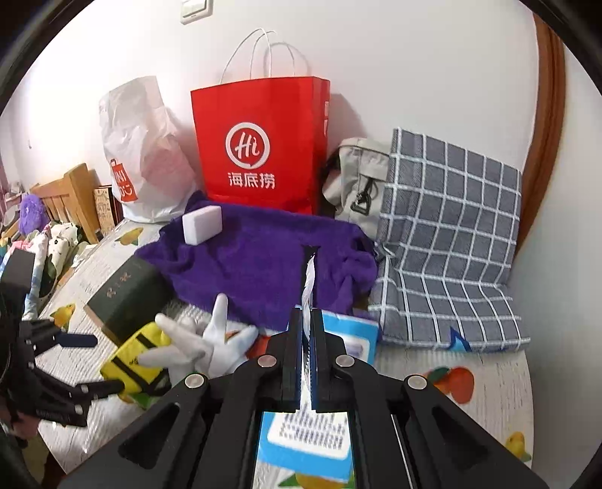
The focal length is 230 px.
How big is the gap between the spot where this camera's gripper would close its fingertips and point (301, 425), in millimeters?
98

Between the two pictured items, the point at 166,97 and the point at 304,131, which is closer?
the point at 304,131

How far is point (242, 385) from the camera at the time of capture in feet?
0.208

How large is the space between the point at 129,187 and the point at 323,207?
1.341 feet

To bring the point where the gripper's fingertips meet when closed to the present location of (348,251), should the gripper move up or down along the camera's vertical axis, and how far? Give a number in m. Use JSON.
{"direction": "up", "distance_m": 0.044}

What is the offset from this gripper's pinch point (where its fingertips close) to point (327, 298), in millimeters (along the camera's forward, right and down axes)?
(176, 28, 19)

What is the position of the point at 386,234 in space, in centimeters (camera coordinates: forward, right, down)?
(31.4, 11.5, -3.1)

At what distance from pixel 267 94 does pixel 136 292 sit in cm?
33.9

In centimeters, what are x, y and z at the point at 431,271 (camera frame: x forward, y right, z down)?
(33.0, 19.9, 2.4)

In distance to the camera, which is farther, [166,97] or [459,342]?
[166,97]

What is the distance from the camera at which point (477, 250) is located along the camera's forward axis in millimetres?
304

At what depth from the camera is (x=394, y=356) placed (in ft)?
0.812

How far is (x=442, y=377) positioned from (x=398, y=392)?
228 millimetres

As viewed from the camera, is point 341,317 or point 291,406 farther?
point 341,317

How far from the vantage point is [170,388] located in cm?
19.5

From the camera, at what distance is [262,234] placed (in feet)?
1.368

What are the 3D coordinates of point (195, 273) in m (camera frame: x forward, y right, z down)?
(0.331, -0.172, 0.027)

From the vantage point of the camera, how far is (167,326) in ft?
0.723

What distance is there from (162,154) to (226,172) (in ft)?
0.471

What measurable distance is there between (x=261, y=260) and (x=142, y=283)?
18.8 cm

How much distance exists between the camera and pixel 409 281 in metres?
0.318

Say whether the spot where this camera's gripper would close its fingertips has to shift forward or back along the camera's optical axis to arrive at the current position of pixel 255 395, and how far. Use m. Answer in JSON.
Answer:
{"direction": "back", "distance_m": 0.069}

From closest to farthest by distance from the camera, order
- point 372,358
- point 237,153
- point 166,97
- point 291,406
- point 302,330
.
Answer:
point 291,406 → point 302,330 → point 372,358 → point 237,153 → point 166,97

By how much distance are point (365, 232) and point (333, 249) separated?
62 mm

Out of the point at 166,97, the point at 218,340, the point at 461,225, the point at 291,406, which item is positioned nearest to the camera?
the point at 291,406

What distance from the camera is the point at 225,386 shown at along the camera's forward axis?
0.224 ft

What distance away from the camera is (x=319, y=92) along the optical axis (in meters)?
0.305
